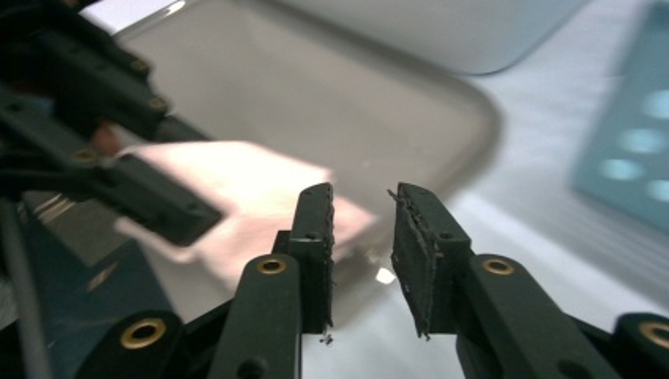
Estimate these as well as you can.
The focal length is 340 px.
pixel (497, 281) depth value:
61 mm
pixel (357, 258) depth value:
142 mm
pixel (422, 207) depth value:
83 mm
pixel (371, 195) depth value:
160 mm
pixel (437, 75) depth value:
199 mm
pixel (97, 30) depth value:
143 mm
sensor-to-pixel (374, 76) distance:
211 mm
